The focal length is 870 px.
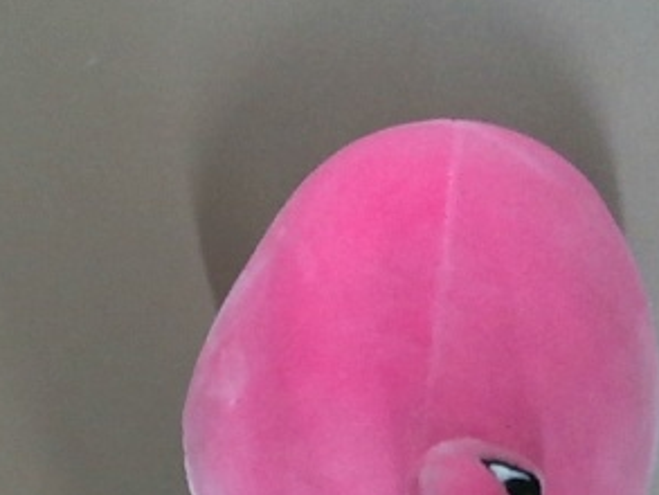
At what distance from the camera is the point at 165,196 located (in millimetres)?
335

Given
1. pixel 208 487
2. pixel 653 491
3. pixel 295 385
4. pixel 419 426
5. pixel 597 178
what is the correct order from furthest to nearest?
pixel 653 491 → pixel 597 178 → pixel 208 487 → pixel 295 385 → pixel 419 426

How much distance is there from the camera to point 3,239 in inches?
14.04

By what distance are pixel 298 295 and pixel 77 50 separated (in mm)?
150

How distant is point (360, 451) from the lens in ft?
0.66

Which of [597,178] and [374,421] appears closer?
[374,421]

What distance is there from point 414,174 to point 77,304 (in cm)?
17.6

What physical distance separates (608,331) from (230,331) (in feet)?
0.34

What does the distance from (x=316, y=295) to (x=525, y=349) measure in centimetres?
5.6

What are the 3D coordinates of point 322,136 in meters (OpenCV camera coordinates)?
(-0.002, -0.038, 0.314)

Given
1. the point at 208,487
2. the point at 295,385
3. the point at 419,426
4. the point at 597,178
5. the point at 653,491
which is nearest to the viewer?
the point at 419,426

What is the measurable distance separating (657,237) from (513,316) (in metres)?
0.11

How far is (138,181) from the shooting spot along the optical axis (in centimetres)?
33.6

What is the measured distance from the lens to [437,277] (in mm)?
217

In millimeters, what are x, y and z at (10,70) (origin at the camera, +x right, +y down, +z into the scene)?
(-116, -63, 335)

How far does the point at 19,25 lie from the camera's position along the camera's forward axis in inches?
12.94

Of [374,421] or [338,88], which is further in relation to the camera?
[338,88]

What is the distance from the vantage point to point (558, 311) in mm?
216

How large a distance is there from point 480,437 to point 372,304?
45 mm

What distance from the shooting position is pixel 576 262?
0.23m

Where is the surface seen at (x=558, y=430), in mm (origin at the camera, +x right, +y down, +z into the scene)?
(55, 44, 202)

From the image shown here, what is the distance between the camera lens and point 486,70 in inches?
11.63
